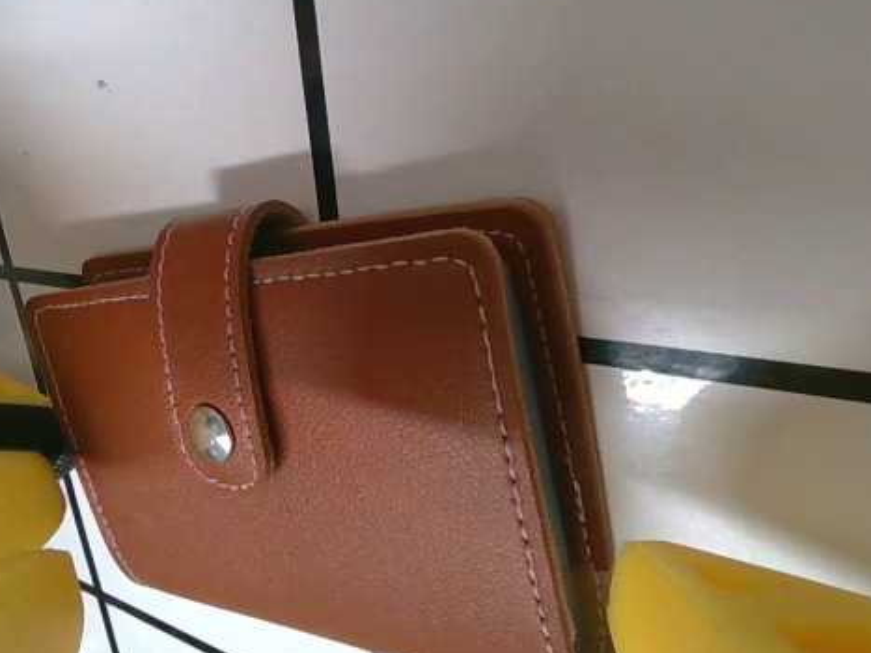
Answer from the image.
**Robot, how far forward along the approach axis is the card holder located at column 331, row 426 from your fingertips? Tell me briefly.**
Close to 2.3cm.

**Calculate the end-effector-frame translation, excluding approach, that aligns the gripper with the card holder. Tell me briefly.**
Shift 0.2cm left and 0.8cm up.

